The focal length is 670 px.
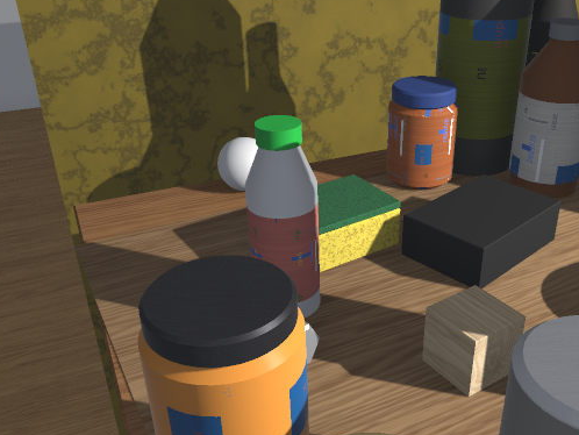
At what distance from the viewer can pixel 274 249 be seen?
45.0cm

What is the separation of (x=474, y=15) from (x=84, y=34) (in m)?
0.49

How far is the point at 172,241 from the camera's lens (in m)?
0.59

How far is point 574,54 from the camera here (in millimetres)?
582

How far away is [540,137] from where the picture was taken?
1.995 ft

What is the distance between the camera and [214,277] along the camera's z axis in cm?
31.5

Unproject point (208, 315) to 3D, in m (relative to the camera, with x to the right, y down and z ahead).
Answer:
(-0.034, 0.042, 0.288)

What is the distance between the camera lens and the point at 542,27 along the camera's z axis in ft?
2.13

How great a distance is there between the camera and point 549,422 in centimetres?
24.6

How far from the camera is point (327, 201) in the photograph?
21.69 inches

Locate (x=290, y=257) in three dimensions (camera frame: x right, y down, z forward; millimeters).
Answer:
(0, 27, 452)

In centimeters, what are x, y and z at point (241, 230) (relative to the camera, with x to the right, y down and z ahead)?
(-4.2, 1.2, 59.8)

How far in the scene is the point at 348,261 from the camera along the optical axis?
54.0 cm
